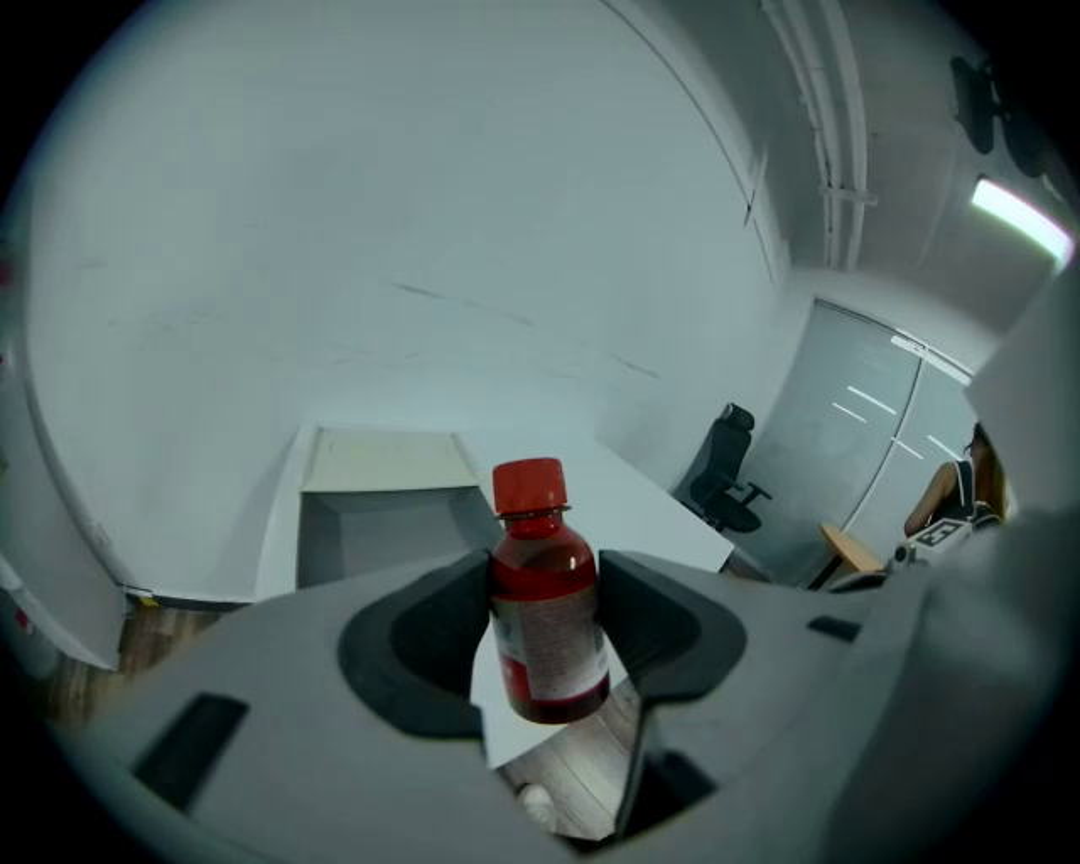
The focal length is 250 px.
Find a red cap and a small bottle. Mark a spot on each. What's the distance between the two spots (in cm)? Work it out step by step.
Red cap: at (530, 485), depth ≈ 8.8 cm
Small bottle: at (542, 577), depth ≈ 7.7 cm
Offset in the image plane ≈ 3.0 cm
Depth offset = 8.8 - 7.7 = 1.1 cm
Total distance = sqrt(offset in the image plane^2 + depth offset^2) = sqrt(3.0^2 + 1.1^2) = 3.2 cm
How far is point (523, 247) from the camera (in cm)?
47.4
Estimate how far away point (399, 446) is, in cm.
34.8
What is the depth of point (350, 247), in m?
0.306
